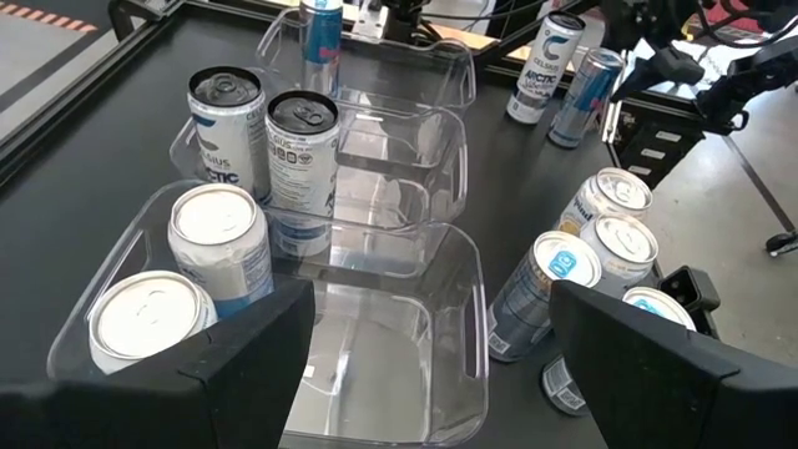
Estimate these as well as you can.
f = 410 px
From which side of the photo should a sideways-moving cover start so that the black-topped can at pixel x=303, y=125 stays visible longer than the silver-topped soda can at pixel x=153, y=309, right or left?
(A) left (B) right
A
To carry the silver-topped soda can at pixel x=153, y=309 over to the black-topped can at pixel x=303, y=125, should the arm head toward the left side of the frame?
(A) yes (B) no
B
